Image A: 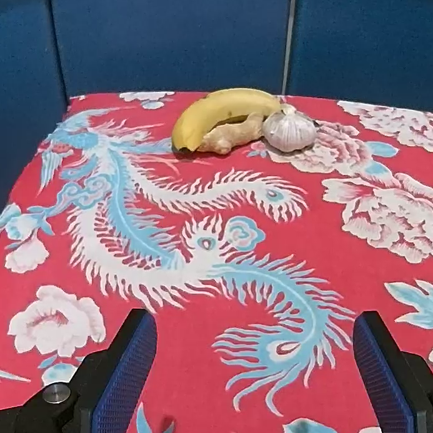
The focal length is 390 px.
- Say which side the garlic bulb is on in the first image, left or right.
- right
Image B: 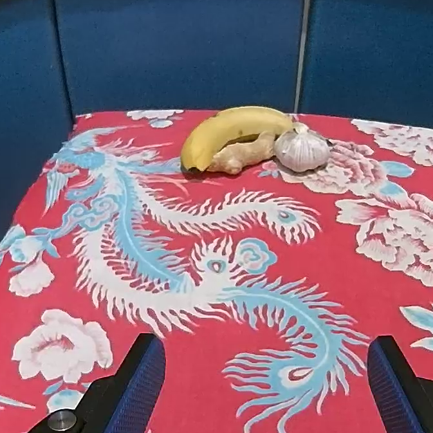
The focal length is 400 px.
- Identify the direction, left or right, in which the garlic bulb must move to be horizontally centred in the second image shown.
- left
